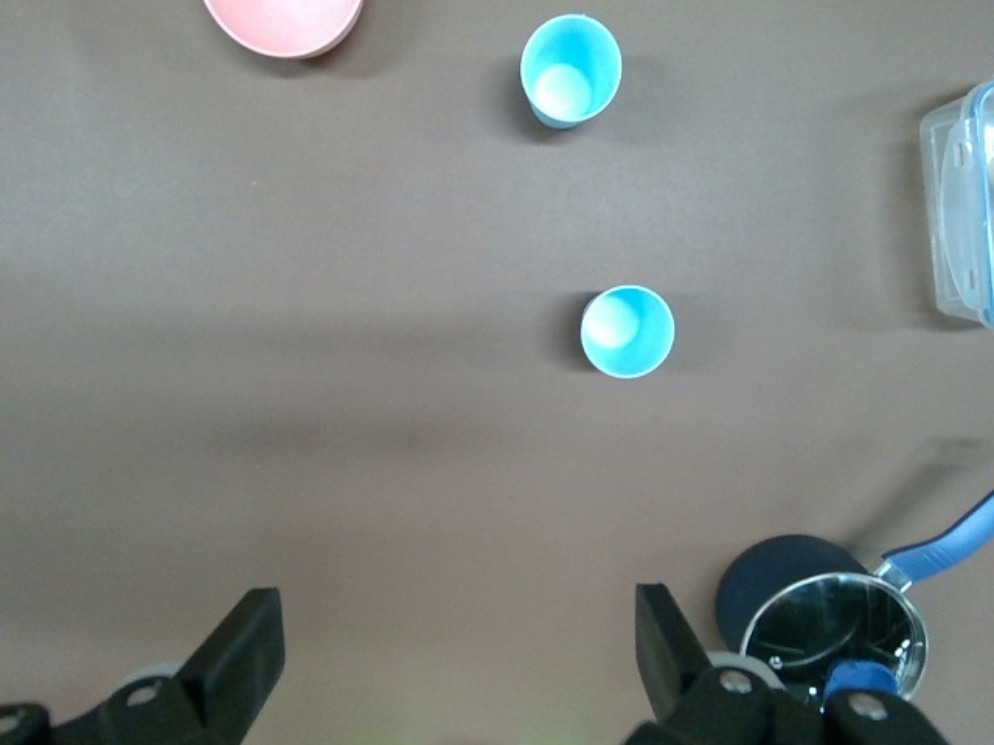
End effector frame, image vertical: up or down toward the blue cup at (626,326)? up
How far off is the blue cup at (626,326) from whoever took this picture in cm? 56.7cm
how far left or right do the fingers have to go to be in line with the blue cup at (626,326)
Report lengths in cm. 13.3cm right
